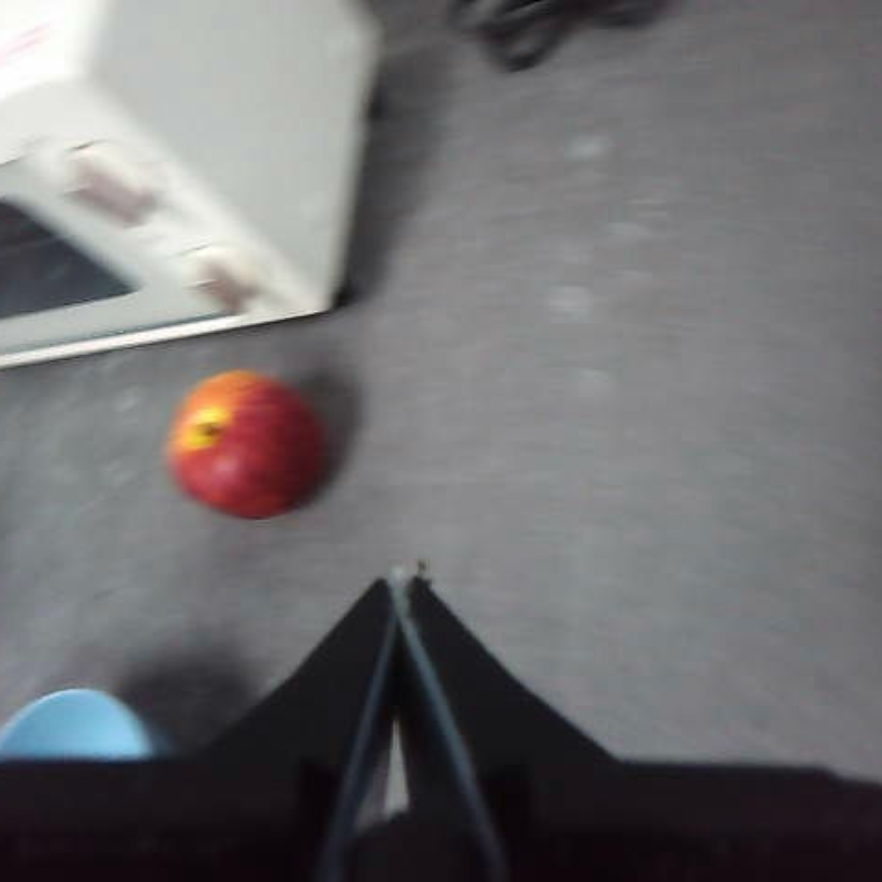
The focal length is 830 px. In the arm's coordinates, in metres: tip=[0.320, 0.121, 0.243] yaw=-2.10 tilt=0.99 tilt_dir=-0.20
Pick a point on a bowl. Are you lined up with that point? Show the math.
Bowl: pixel (67, 726)
Going straight down, the gripper lands at: (665, 796)
Gap right in the picture ≈ -0.275 m
Gap up in the picture ≈ 0.040 m
Picture right, in the arm's axes = (cos(yaw), sin(yaw)) = (cos(-2.10), sin(-2.10)) = (-0.505, -0.863)
Picture up, in the arm's axes = (-sin(yaw), cos(yaw)) = (0.863, -0.505)
Move = gap right * picture right + gap up * picture up = -0.275 * (-0.505, -0.863) + 0.040 * (0.863, -0.505) = (0.173, 0.217) m
New position = tip + move = (0.320, 0.121) + (0.173, 0.217) = (0.493, 0.338) m
Distance to move = sqrt(0.173^2 + 0.217^2) = 0.278 m
Lined up (within 0.02 m)? 0.278 >= 0.02, so no
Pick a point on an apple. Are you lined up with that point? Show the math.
Apple: pixel (247, 445)
Going straight down, the gripper lands at: (665, 796)
Gap right in the picture ≈ -0.157 m
Gap up in the picture ≈ 0.150 m
Picture right, in the arm's axes = (cos(yaw), sin(yaw)) = (cos(-2.10), sin(-2.10)) = (-0.505, -0.863)
Picture up, in the arm's axes = (-sin(yaw), cos(yaw)) = (0.863, -0.505)
Move = gap right * picture right + gap up * picture up = -0.157 * (-0.505, -0.863) + 0.150 * (0.863, -0.505) = (0.209, 0.060) m
New position = tip + move = (0.320, 0.121) + (0.209, 0.060) = (0.529, 0.181) m
Distance to move = sqrt(0.209^2 + 0.060^2) = 0.217 m
Lined up (within 0.02 m)? 0.217 >= 0.02, so no
